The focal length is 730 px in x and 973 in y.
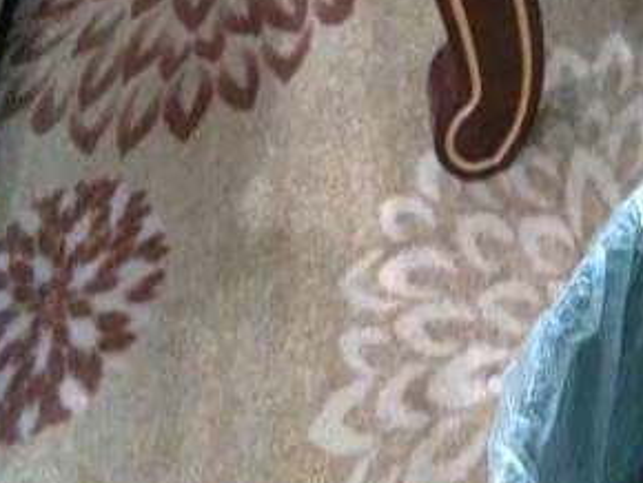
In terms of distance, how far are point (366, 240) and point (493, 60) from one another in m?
0.158

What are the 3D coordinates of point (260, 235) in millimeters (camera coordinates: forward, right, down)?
(670, -50, -3)

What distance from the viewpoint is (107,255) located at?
28.91 inches

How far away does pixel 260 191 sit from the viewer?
0.696 metres

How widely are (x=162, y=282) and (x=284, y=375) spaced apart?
15.8cm

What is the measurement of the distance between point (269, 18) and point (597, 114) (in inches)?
14.50

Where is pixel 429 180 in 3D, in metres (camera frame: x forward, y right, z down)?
(0.624, 0.094, -0.040)

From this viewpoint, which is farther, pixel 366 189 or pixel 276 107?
pixel 276 107

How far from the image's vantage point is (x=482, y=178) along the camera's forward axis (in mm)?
602

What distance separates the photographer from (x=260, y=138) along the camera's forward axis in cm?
72.9

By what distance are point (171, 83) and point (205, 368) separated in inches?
11.23

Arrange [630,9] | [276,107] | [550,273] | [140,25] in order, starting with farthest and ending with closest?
[140,25], [276,107], [630,9], [550,273]

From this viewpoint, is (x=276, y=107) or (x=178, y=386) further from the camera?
(x=276, y=107)

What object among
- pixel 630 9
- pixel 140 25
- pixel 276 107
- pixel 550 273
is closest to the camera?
pixel 550 273

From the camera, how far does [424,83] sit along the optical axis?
0.678m

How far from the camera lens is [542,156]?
58.9 centimetres

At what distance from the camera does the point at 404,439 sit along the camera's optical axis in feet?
1.693

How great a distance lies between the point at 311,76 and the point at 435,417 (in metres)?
0.326

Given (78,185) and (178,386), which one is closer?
(178,386)

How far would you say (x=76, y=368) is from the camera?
67.9cm

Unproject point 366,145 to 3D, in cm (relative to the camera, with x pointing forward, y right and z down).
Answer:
(67.1, 4.4, -6.5)

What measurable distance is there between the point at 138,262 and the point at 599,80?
435 mm

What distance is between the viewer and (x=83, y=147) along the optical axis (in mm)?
825
